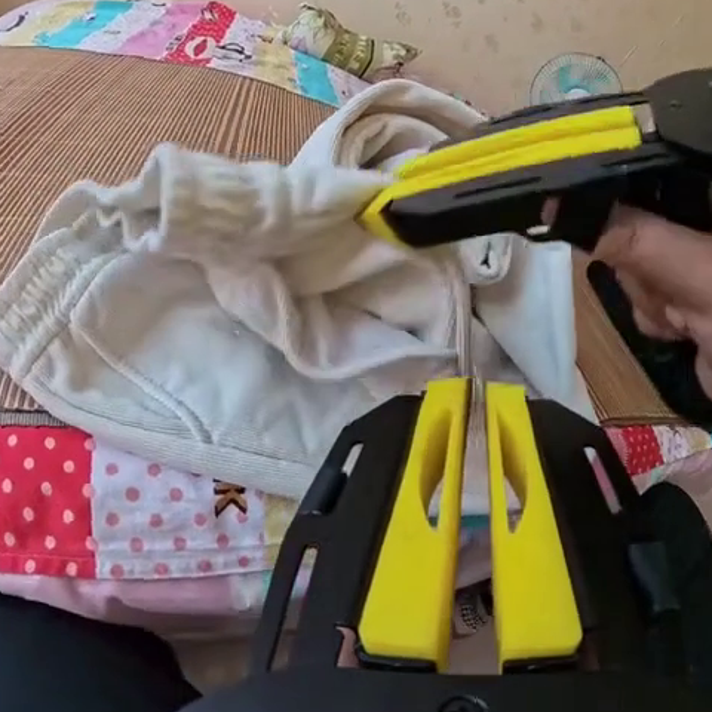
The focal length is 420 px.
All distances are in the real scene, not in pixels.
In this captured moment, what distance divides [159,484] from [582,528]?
0.275m

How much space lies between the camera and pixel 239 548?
0.276m

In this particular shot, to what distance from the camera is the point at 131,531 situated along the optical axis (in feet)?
0.829

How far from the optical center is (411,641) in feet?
0.192

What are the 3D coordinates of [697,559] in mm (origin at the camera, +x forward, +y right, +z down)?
(371, 422, 263)

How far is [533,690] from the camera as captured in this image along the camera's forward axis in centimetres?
4.1

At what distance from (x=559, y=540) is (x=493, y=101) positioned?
1920 mm

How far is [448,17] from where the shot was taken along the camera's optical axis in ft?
4.231

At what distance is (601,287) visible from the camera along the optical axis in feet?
2.628

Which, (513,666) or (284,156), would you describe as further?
(284,156)

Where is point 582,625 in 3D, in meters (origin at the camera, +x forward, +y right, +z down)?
(0.053, 0.035, 0.045)

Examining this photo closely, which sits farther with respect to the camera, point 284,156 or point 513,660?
point 284,156

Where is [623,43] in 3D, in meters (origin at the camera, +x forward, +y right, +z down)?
(1.300, 1.036, -1.426)

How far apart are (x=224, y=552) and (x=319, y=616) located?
0.241 metres

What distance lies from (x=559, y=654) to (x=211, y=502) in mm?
268

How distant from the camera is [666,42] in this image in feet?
4.118

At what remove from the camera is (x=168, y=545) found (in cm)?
26.0

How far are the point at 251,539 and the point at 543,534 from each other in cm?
25.5

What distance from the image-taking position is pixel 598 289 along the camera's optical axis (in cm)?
80.3

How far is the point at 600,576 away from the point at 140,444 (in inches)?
10.83
